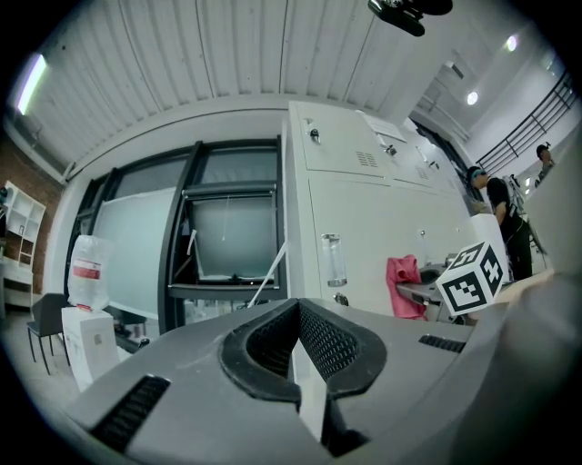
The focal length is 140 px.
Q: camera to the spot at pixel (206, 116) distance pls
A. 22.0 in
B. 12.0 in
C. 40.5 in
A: C.
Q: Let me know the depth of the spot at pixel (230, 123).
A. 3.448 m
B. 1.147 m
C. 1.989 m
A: B.
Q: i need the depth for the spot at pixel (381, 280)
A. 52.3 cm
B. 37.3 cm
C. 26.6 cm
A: C.
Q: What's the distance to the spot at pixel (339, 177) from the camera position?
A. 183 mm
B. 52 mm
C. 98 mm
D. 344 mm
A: D.
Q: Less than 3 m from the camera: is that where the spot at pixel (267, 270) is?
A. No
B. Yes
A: B.
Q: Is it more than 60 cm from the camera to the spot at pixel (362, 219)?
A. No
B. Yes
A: A.
